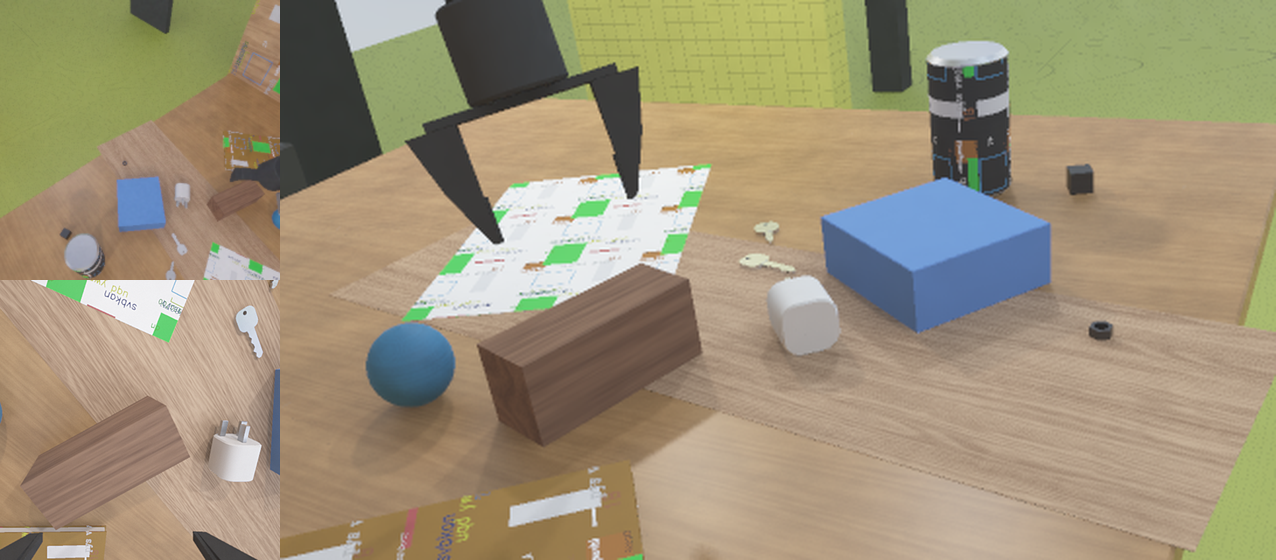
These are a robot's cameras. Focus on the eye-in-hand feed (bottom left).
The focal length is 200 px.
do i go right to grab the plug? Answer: Yes.
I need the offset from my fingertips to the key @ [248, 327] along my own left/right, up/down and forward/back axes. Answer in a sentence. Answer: The fingertips will meet the key @ [248, 327] after a gripper-frame move of 12.9 cm right, 15.3 cm up and 9.1 cm forward.
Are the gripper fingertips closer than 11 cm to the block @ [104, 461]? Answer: Yes.
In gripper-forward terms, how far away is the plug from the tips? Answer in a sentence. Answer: In the gripper's forward direction, the gap from the tips to the plug measures 9.0 cm.
